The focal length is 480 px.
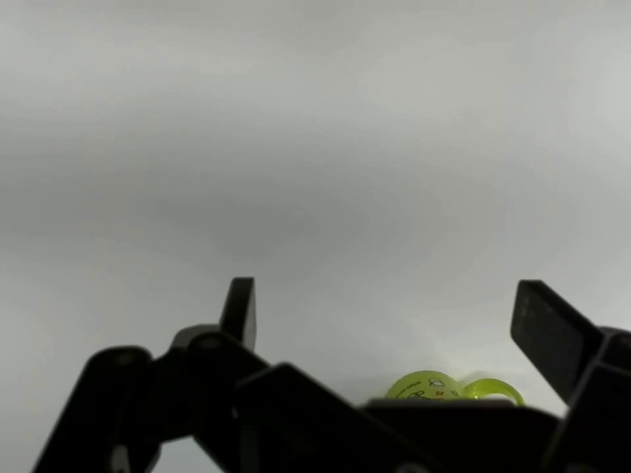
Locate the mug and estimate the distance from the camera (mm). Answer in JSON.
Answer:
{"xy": [422, 386], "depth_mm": 432}

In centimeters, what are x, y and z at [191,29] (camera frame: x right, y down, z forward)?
(-9.8, -16.4, 37.9)

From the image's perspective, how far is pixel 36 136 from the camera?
0.39 metres

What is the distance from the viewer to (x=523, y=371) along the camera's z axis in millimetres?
465

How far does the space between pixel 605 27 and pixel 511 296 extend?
0.24 m

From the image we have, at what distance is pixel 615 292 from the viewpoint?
0.46 m

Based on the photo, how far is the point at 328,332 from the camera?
0.44 meters

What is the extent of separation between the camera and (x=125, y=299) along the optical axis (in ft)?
1.38

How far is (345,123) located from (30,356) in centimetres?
34.9

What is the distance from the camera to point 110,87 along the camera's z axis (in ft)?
1.26

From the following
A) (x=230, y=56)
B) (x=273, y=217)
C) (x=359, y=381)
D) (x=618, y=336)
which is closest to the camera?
(x=618, y=336)

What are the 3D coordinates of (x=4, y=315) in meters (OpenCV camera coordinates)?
(-0.277, 0.071, 0.418)

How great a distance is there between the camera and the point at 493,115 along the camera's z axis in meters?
0.41

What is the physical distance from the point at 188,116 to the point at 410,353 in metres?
0.29

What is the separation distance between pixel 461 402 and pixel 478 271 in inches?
14.09

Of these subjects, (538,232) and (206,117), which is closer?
(206,117)

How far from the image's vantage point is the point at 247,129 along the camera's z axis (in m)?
0.40

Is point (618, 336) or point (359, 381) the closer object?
point (618, 336)
